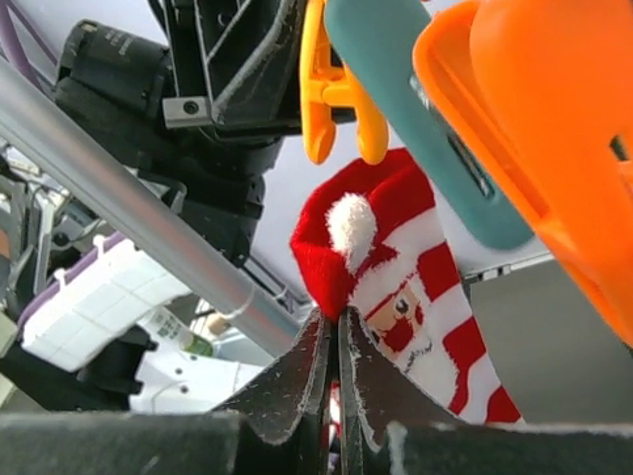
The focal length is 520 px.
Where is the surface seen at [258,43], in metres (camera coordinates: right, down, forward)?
(-0.019, -0.066, 0.177)

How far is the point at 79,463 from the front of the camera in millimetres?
33

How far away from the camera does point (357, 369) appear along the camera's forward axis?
0.095 meters

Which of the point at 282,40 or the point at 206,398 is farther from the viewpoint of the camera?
the point at 206,398

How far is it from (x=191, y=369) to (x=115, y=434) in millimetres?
487

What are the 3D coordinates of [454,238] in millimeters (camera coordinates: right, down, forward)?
(203, 1, 745)

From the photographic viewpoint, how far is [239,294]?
0.241m

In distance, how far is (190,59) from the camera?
21.4 cm

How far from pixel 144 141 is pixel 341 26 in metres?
0.214

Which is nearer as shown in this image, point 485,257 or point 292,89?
point 292,89

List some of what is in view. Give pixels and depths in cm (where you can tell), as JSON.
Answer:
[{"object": "sock", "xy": [402, 268], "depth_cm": 16.3}, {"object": "yellow-orange clip", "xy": [330, 71]}, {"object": "big orange clip", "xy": [587, 150]}]

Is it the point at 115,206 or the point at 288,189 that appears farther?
the point at 288,189

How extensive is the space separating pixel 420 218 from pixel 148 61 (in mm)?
182

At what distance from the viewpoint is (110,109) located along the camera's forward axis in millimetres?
277

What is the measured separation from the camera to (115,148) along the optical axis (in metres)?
0.294

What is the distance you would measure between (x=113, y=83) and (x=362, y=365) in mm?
231

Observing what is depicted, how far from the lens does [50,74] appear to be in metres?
0.665

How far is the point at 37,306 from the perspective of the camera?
43.2 cm
